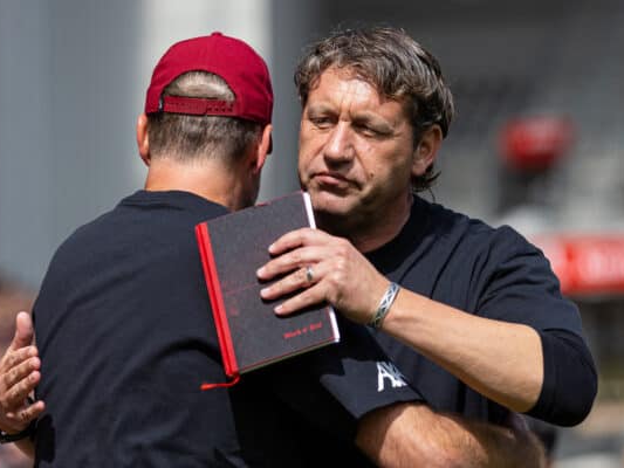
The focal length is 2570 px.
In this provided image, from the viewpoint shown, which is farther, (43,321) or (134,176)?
(134,176)

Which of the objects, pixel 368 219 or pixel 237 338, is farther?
pixel 368 219

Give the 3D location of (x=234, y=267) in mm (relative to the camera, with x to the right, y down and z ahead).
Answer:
(-135, 58, 4500)

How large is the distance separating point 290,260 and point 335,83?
126cm

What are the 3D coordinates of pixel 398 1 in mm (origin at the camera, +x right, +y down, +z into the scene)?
(1638, -4393, 48654)

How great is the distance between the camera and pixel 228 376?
4.50 metres

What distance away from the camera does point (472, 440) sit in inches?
185

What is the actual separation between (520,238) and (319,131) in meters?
0.52

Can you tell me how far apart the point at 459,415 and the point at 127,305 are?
0.64m

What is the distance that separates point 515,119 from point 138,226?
40329 mm

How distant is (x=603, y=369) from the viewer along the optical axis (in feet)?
139

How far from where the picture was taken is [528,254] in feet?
17.5

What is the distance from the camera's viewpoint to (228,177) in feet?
16.1

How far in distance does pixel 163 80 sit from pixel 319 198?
0.71 m

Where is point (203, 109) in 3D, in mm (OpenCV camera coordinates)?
(-206, -236, 4879)

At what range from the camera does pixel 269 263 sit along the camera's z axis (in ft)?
14.6

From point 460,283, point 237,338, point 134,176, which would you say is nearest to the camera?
point 237,338

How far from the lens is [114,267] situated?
478cm

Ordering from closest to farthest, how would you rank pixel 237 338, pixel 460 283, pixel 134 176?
pixel 237 338
pixel 460 283
pixel 134 176

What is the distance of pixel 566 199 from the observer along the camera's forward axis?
42.2 m

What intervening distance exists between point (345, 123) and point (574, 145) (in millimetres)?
38132

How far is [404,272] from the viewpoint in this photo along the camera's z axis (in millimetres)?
5508

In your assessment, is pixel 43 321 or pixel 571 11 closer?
pixel 43 321
